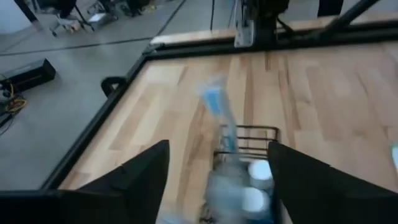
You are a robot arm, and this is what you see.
In this image, the depth of the spot at (x=298, y=49) is roughly 58.6 cm.
In this image, the depth of the spot at (x=313, y=79) is roughly 47.0 cm.
Of the spot at (x=21, y=131) and the spot at (x=337, y=182), the one sitting further away is the spot at (x=21, y=131).
